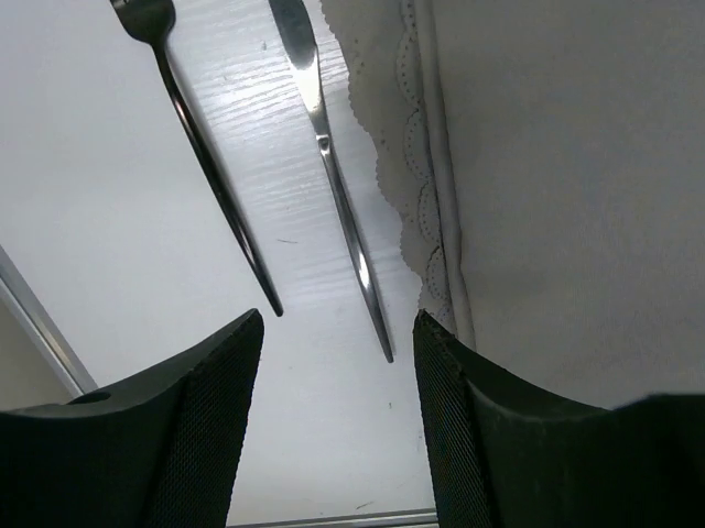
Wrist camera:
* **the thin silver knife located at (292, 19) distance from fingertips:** 136 millimeters
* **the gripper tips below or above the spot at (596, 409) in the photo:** above
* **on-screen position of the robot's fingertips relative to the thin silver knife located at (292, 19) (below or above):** below
